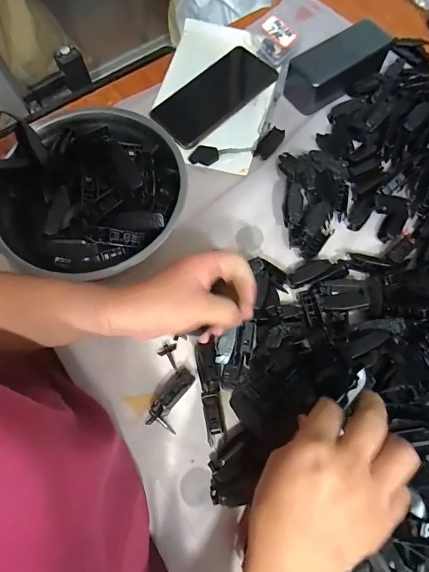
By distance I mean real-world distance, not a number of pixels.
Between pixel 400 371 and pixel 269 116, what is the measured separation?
0.336m

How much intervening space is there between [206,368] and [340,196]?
24.6cm

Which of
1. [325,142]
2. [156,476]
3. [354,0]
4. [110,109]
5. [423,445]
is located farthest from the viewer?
[354,0]

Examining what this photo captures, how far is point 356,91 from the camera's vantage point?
446 mm

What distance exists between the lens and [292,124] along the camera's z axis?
0.441m

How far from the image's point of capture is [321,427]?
23.3 centimetres

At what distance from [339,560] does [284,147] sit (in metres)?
0.400

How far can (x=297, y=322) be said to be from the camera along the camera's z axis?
35.4cm

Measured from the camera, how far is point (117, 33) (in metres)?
1.370

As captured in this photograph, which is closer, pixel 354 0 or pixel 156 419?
pixel 156 419

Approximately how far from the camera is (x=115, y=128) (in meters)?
0.396

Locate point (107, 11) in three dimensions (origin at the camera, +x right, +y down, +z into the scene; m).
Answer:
(-0.403, -1.028, 1.303)

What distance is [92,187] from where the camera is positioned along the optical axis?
34.9 centimetres

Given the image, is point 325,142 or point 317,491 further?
point 325,142

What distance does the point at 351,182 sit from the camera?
40.7 cm

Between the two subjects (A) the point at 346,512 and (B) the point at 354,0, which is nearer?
(A) the point at 346,512

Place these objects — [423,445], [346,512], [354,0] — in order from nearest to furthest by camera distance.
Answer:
[346,512], [423,445], [354,0]

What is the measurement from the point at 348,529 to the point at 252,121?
425 mm

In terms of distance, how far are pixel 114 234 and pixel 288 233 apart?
0.189 meters

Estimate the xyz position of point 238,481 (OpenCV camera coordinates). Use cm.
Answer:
(2.1, 17.5, 31.2)

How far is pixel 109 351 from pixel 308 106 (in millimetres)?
380

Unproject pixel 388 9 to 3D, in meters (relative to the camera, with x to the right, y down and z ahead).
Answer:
(0.256, -0.408, 0.512)

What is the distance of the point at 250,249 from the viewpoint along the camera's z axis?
0.401 metres
